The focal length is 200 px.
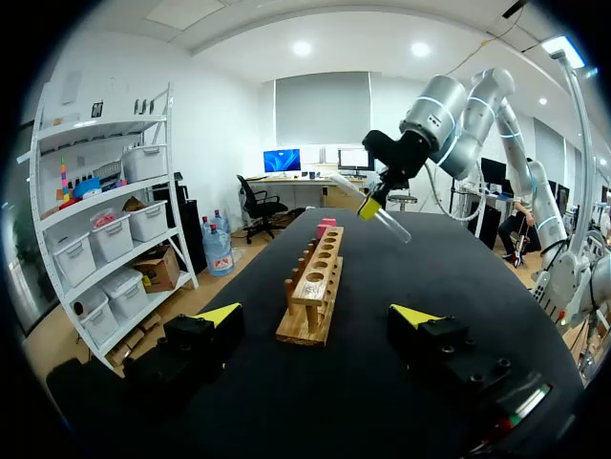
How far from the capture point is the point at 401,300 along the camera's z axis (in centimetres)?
31.5

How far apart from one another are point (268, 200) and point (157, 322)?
7.671 ft

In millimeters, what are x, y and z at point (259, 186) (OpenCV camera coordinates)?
(-872, -730, 3013)

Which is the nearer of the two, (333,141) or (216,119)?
(216,119)

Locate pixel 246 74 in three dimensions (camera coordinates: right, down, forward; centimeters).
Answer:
(-100.5, -235.1, 215.3)

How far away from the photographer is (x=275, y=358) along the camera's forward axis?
219 millimetres

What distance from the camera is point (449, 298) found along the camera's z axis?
11.80 inches

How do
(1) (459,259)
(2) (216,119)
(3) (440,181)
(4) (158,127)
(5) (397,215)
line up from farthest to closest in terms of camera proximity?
1. (3) (440,181)
2. (2) (216,119)
3. (4) (158,127)
4. (5) (397,215)
5. (1) (459,259)

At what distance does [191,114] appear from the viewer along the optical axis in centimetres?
168.6

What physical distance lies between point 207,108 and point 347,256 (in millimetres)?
2546

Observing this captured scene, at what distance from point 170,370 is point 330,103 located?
3.157m

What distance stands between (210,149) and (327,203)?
5.319 feet

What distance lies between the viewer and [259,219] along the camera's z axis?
2950 mm

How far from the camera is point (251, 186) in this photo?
2.937m

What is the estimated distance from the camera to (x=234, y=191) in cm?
271.0

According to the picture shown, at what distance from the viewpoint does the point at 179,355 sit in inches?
2.05

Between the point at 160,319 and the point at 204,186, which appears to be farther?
the point at 204,186

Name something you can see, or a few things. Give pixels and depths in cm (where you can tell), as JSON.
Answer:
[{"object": "wooden rack", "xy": [313, 288], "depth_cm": 23.0}, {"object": "black table", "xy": [476, 288], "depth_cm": 31.1}, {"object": "pink block", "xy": [323, 229]}, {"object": "test tube", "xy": [397, 226]}]
